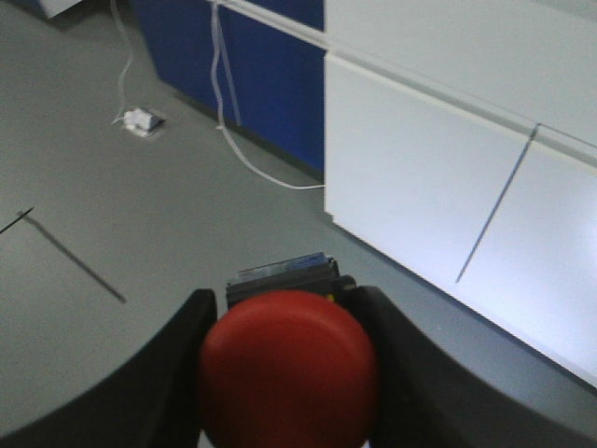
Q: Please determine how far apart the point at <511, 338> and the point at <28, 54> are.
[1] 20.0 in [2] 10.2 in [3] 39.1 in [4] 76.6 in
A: 4
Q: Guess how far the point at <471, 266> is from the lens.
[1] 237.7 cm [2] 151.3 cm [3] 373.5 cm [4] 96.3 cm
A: 4
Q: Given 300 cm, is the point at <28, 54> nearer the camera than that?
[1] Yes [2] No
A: 1
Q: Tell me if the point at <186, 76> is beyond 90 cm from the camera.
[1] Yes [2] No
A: 1
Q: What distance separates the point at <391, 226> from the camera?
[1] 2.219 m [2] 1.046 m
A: 2
